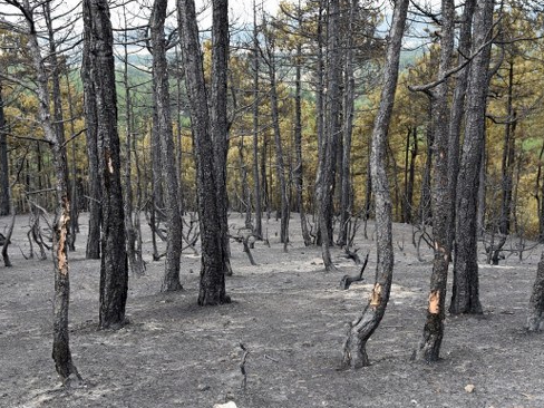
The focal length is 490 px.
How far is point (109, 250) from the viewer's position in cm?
721

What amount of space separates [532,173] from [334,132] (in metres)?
14.8

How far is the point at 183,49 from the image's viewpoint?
27.9 ft

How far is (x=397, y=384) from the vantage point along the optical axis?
5.06 metres

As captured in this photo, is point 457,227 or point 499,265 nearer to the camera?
point 457,227

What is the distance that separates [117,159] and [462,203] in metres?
5.05

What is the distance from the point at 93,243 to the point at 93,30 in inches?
390

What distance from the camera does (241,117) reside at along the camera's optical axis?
26879 mm

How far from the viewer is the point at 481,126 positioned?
6.96 m

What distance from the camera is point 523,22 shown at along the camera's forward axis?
18241 mm

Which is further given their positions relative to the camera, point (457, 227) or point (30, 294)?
point (30, 294)

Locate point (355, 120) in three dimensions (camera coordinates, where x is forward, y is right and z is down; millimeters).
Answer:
(30617, 5185, -5183)

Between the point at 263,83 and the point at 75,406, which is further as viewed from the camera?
the point at 263,83

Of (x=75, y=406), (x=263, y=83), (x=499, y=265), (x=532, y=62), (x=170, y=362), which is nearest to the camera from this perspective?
(x=75, y=406)

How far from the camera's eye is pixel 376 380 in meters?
5.18

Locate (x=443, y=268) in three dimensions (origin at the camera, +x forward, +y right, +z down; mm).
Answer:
(5318, 1862, 698)

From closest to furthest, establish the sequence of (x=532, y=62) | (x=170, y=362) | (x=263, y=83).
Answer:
1. (x=170, y=362)
2. (x=532, y=62)
3. (x=263, y=83)

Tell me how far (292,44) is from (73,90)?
57.3 ft

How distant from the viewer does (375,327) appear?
17.9 ft

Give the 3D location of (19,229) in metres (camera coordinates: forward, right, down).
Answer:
(26.40, -13.55, 1.35)

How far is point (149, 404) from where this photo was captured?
4.95 m

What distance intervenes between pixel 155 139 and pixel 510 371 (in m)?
12.7

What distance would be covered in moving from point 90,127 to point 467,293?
7.98 metres
